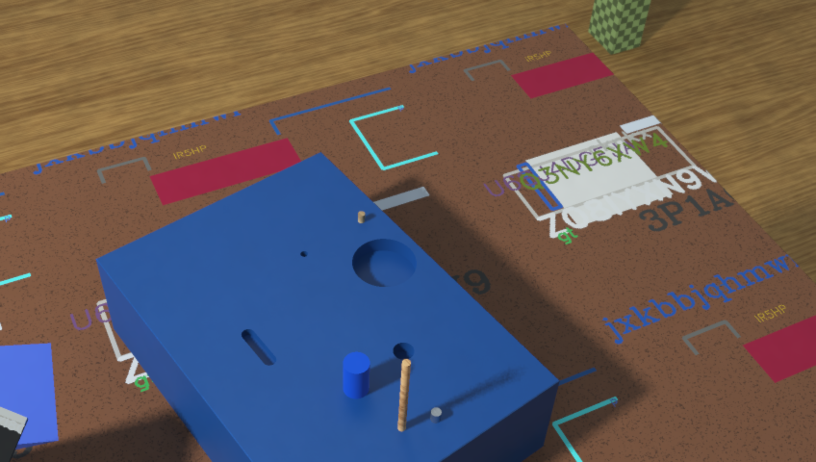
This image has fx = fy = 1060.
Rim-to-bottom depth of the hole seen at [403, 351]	0.3 inches
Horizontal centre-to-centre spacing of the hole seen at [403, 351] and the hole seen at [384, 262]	2.4 inches
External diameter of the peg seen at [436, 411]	0.2 inches
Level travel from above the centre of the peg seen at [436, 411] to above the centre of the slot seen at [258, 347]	3.9 inches
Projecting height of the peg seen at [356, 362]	0.8 inches
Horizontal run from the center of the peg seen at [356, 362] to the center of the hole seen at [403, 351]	1.3 inches
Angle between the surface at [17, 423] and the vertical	60°
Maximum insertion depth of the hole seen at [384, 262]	0.4 inches
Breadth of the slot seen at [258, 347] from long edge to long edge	0.3 inches
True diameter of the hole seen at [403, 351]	0.4 inches
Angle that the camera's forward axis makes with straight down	44°
